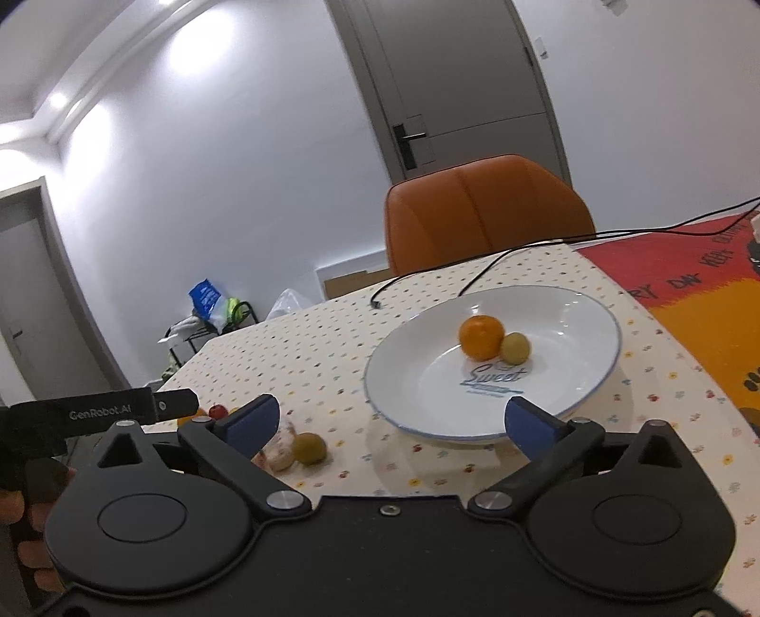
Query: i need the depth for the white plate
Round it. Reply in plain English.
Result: The white plate is at a depth of 0.31 m.
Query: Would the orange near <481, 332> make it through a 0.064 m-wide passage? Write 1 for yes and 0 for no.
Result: 1
